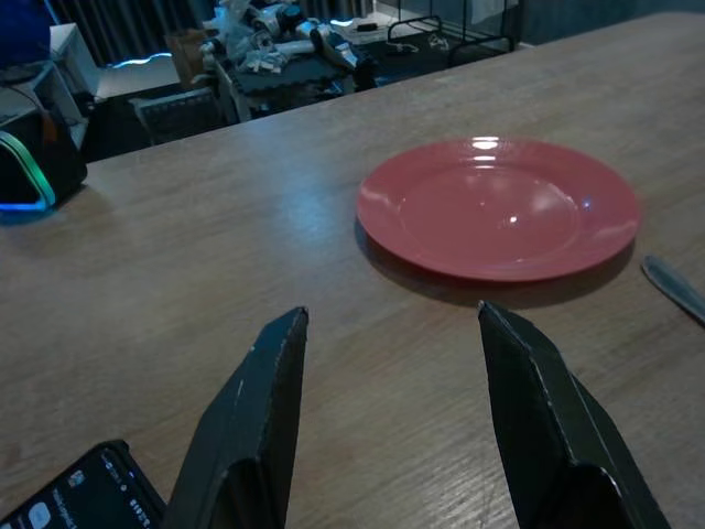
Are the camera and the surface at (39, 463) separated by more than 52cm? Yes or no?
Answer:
no
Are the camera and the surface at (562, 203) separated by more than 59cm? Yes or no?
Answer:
no
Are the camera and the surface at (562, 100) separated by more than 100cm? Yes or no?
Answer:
no
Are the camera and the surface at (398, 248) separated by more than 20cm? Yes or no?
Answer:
yes
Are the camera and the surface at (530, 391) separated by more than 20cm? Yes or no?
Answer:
no
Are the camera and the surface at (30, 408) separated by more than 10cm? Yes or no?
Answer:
yes
